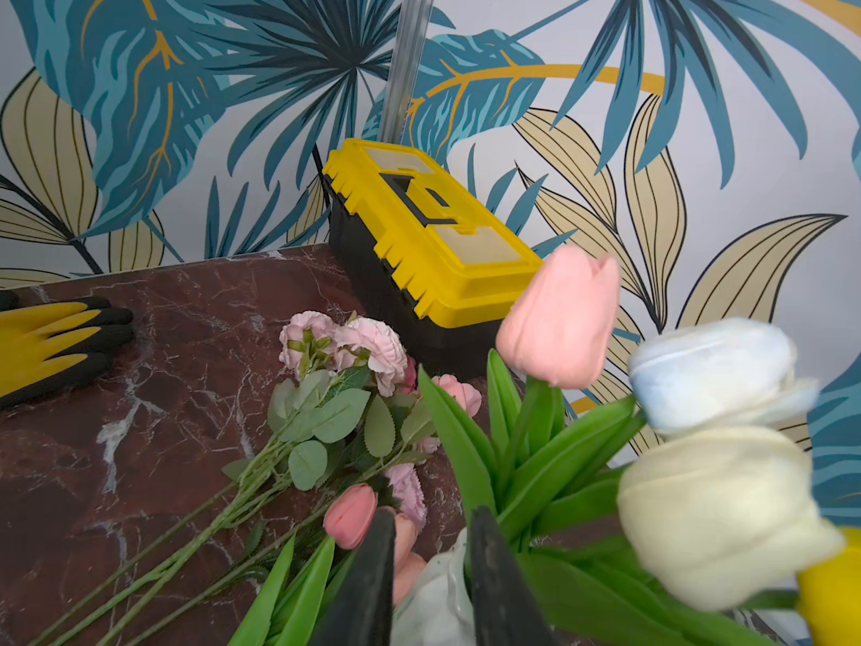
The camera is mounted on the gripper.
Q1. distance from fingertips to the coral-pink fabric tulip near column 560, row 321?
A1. approx 6.4 centimetres

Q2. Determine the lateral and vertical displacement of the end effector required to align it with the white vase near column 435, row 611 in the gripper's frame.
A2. right 0.1 centimetres, down 11.2 centimetres

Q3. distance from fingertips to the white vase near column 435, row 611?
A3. approx 11.8 centimetres

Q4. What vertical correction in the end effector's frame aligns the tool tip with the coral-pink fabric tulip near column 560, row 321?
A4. up 3.8 centimetres

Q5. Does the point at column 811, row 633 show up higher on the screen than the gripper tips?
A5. no

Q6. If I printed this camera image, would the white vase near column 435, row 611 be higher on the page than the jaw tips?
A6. no

